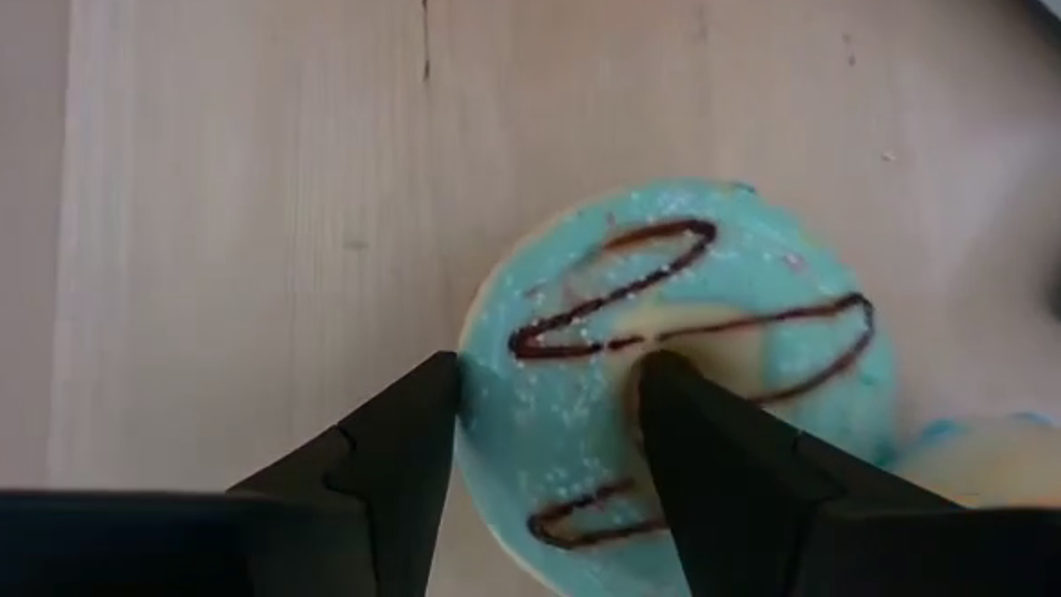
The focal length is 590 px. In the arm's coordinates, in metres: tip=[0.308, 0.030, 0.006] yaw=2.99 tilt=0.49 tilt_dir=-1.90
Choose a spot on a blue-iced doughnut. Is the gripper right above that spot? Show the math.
Blue-iced doughnut: pixel (788, 291)
Spot straight below the gripper: (545, 378)
Error right in the picture ~ 0.041 m
Error up in the picture ~ 0.015 m
Picture right, in the arm's axes = (cos(yaw), sin(yaw)) = (cos(2.99), sin(2.99)) = (-0.989, 0.151)
Picture up, in the arm's axes = (-sin(yaw), cos(yaw)) = (-0.151, -0.989)
Move = error right * picture right + error up * picture up = 0.041 * (-0.989, 0.151) + 0.015 * (-0.151, -0.989) = (-0.043, -0.009) m
Goal = tip + move = (0.308, 0.030) + (-0.043, -0.009) = (0.265, 0.021) m
Distance to move = sqrt((-0.043)**2 + (-0.009)**2) = 0.044 m
Lined up (within 0.02 m)? 0.044 >= 0.02, so no
